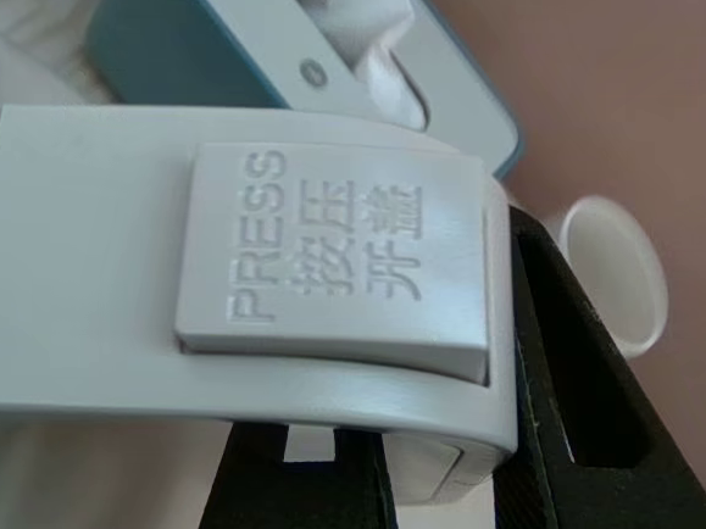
(1) Say how far the spot at (685, 24) is from the spot at (462, 26). (in inches) Round it. Reply in plain English.
Solution: Roughly 5 inches in a straight line.
(2) What is the depth value of the spot at (90, 68)? (in inches) Round it. Reply in plain English.
Solution: It's about 14 inches away.
(3) I want to know how far the spot at (616, 308) is from the camera. (in inches) Round it. Reply in plain English.
Solution: It's 15 inches away.
(4) How far does the camera sit from the spot at (650, 311)? (in inches) Round it. Reply in plain English.
Solution: 15 inches.
(5) How much farther than the spot at (342, 3) is the spot at (685, 24) from the camera? (in inches) Round it. Reply in plain English.
Solution: Estimated 4 inches.
(6) How far off is the spot at (462, 26) from whoever took this picture? (in inches) Round it. Reply in plain English.
Solution: Approximately 18 inches.
(7) Using depth, how far is the spot at (616, 308) from the spot at (342, 3)? (in inches) Round it. Reply in plain English.
Solution: I get 8 inches.
(8) What's the distance from my viewpoint to the spot at (612, 115)? (in inches) Round it. Reply in plain English.
Solution: 18 inches, roughly.
